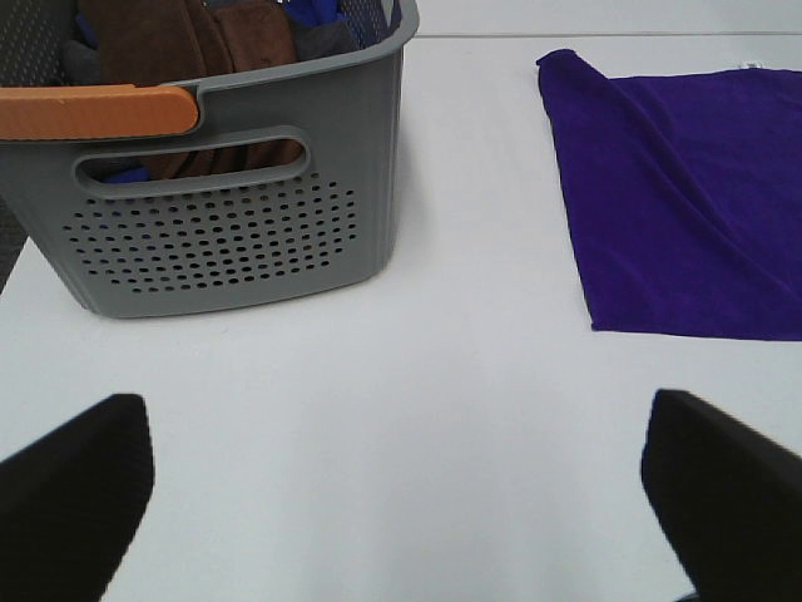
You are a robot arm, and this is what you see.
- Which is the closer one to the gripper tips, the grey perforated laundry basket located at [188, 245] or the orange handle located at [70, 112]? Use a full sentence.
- Out of the grey perforated laundry basket located at [188, 245] and the orange handle located at [70, 112], the TCP is closer to the orange handle.
